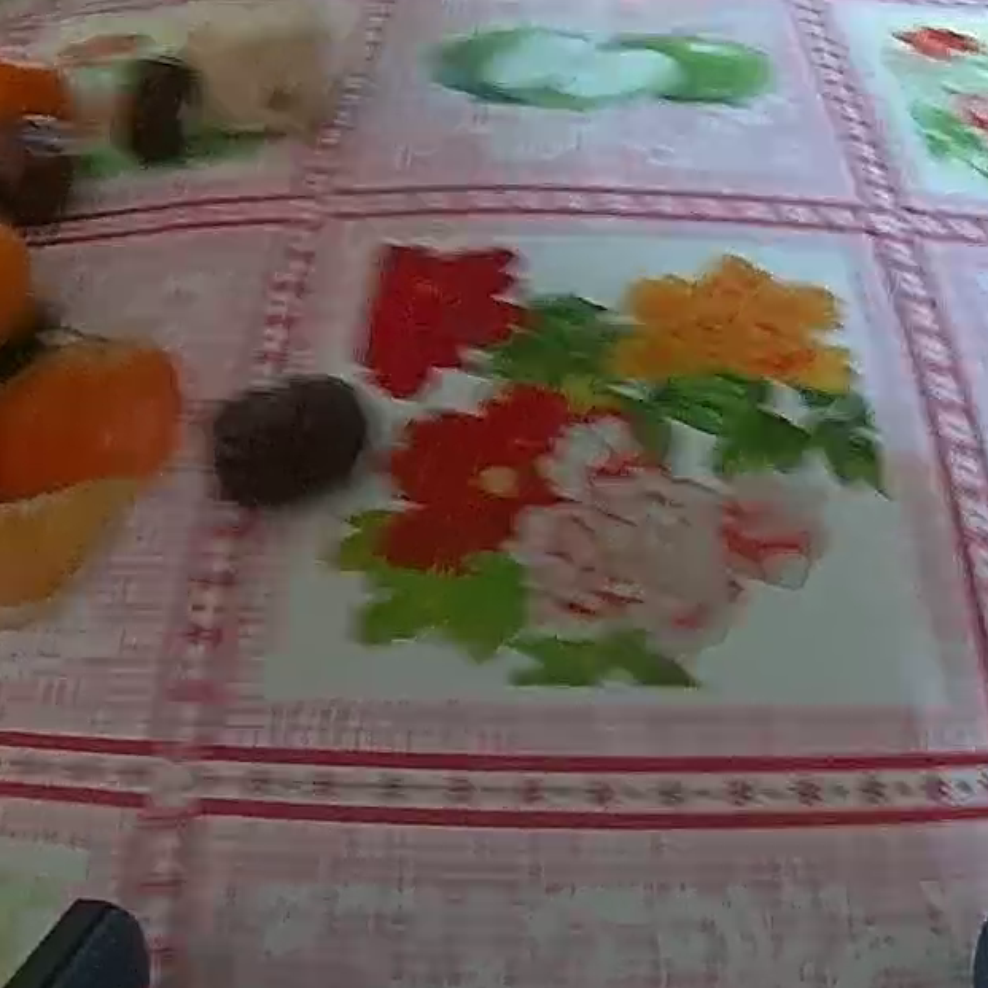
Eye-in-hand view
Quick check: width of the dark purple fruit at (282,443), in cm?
2.5 centimetres.

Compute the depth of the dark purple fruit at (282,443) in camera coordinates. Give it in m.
0.143 metres.

